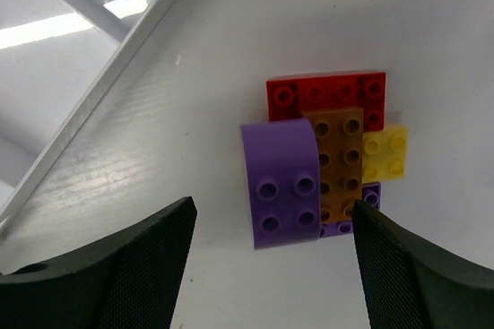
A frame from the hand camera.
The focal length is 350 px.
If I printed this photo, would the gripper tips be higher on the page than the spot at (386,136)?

Nope.

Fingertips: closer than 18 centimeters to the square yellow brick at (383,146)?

Yep

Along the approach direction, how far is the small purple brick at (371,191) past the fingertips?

I'd say 1.4 inches.

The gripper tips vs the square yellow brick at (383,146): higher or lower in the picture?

In the picture, the gripper tips appear lower than the square yellow brick at (383,146).

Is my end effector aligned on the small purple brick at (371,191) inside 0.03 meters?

Nope

